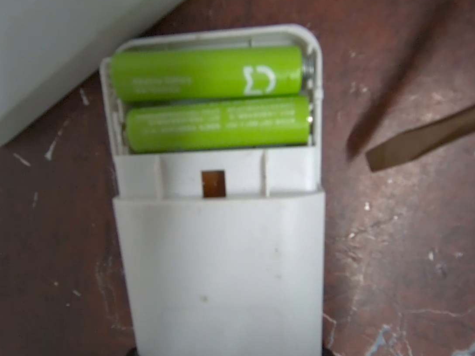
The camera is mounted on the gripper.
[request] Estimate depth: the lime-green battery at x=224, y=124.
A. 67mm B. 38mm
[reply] A. 67mm
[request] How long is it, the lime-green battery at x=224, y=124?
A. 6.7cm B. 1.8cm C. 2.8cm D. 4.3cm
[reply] D. 4.3cm
